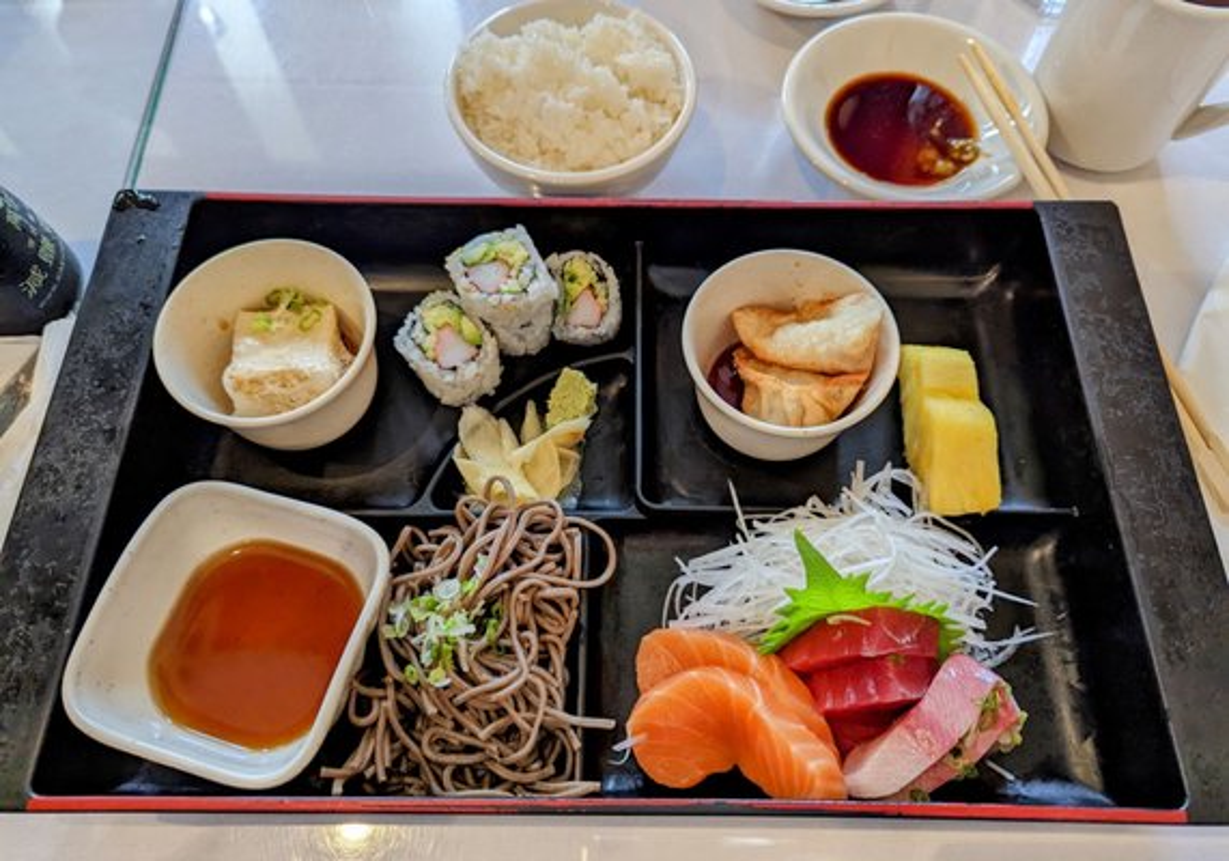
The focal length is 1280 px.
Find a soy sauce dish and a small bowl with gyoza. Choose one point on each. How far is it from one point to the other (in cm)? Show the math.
Soy sauce dish: pixel (227, 633), depth ≈ 42.1 cm
Small bowl with gyoza: pixel (788, 351), depth ≈ 44.5 cm
Gap across the image ≈ 21.0 cm
Depth gap = 44.5 - 42.1 = 2.4 cm
Distance = √(gap across the image² + depth gap²) = √(21.0² + 2.4²) = 21.1 cm
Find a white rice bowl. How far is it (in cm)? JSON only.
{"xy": [571, 91], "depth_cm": 48.5}
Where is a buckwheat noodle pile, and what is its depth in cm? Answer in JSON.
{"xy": [478, 659], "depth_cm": 41.2}
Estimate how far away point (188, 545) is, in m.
0.421
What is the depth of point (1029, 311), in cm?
47.8
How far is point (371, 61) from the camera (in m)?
0.566
